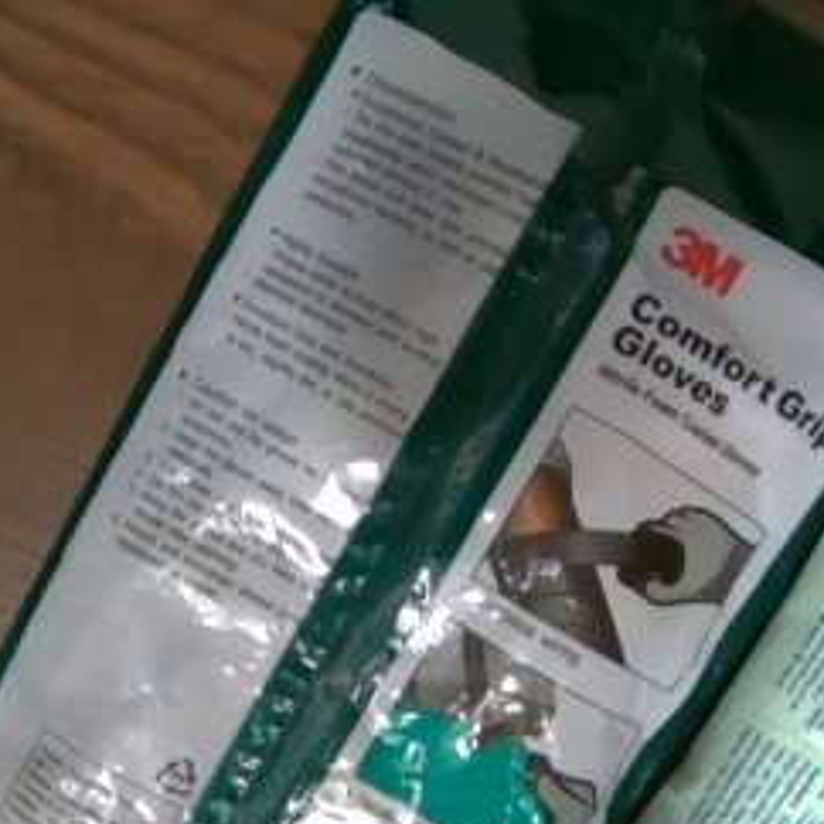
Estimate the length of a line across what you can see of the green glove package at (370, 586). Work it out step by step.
Real span ≈ 12.8 cm
Endpoints: (120, 430), (654, 764)
Span in the image = √((654 − 120)² + (764 − 430)²) = 630 px
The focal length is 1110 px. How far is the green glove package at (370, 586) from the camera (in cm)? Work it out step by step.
Depth = focal length × real span / span in the image = 1110 × 12.8 / 630 = 22.6 cm
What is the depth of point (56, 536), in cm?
23.9
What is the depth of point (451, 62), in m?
0.215
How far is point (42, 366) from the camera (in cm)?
23.4
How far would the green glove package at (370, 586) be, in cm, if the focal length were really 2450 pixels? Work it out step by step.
Depth = focal length × real span / span in the image = 2450 × 12.8 / 630 = 49.8 cm
